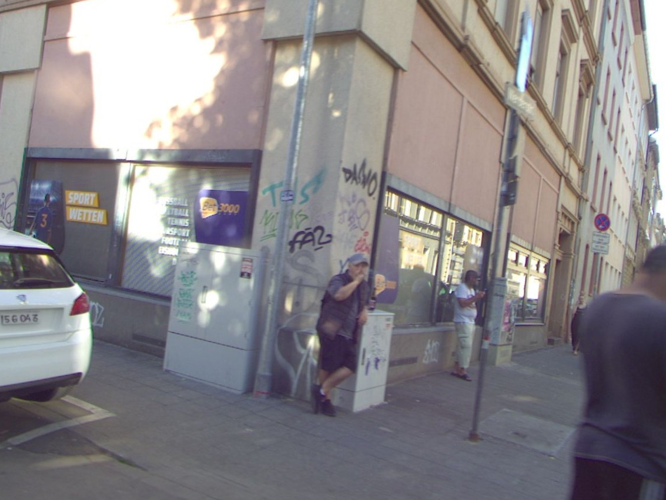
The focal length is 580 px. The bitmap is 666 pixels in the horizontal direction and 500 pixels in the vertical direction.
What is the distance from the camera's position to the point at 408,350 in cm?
827

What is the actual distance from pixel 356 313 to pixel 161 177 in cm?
350

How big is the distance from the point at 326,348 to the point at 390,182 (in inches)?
95.2

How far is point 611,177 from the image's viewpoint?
1094 inches

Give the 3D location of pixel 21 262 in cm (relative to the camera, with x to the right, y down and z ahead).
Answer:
(-234, 9, 426)

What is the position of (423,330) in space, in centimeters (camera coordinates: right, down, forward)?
(134, 116, 867)

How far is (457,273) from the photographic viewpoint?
11.8 meters

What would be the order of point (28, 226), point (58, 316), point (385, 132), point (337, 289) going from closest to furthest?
1. point (58, 316)
2. point (337, 289)
3. point (385, 132)
4. point (28, 226)

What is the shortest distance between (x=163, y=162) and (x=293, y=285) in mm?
2651

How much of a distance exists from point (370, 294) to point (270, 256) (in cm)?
116

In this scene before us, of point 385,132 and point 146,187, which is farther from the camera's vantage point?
point 146,187

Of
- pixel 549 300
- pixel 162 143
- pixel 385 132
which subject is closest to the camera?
pixel 385 132

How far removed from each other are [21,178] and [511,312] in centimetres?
932

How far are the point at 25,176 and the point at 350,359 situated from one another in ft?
21.3

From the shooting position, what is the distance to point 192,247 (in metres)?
6.61

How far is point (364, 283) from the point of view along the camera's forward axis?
6.13 m

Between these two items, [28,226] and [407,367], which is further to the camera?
[28,226]

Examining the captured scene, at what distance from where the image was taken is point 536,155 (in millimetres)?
14063

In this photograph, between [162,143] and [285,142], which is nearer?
[285,142]

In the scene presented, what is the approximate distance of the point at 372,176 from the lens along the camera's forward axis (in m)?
6.93

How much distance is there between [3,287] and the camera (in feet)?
13.2

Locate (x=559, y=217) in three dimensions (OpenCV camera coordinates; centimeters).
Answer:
(671, -93, 1750)

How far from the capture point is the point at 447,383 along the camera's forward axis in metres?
8.58
